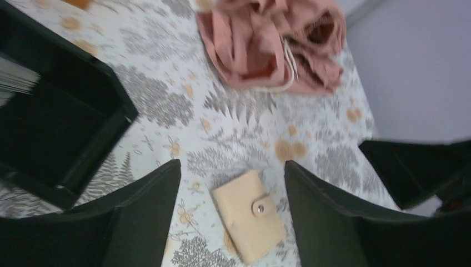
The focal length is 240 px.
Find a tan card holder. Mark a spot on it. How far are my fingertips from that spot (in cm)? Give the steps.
Where the fingertips would meet: at (233, 166), depth ≈ 14.9 cm
Tan card holder: at (246, 204), depth ≈ 32.0 cm
Forward = object depth − fingertip depth = 32.0 − 14.9 = 17.1 cm
Right of the fingertips ≈ 1.5 cm
Down from the fingertips ≈ 7.3 cm
Distance = √(forward² + right² + down²) = √(17.1² + 1.5² + 7.3²) = 18.7 cm
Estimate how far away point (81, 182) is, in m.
0.214
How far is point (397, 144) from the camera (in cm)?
22.3
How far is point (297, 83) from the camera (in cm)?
48.9
